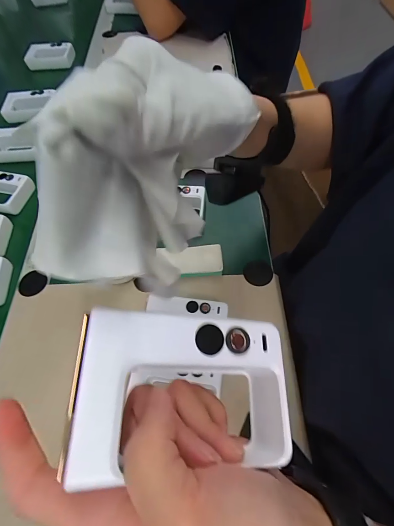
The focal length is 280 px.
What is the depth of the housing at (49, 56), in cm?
63.7
